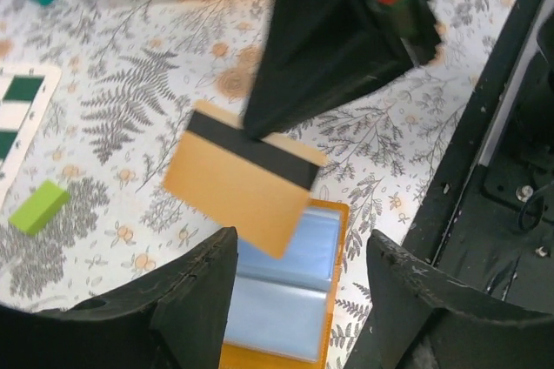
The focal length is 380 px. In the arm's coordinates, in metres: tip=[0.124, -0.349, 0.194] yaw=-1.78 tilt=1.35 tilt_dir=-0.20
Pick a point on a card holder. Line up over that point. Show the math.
Card holder: pixel (281, 308)
Going straight down, the gripper lands at: (308, 307)
Gap right in the image ~ -0.020 m
Gap up in the image ~ 0.000 m
Image right, in the arm's axes = (cos(yaw), sin(yaw)) = (cos(-1.78), sin(-1.78)) = (-0.208, -0.978)
Image up, in the arm's axes = (-sin(yaw), cos(yaw)) = (0.978, -0.208)
Move = gap right * image right + gap up * image up = -0.020 * (-0.208, -0.978) + 0.000 * (0.978, -0.208) = (0.004, 0.020) m
Target = tip + move = (0.124, -0.349) + (0.004, 0.020) = (0.128, -0.329) m
Distance to move = sqrt(0.004**2 + 0.020**2) = 0.02040 m
Lined up before the move (within 0.02 m)? 0.02040 >= 0.02, so no
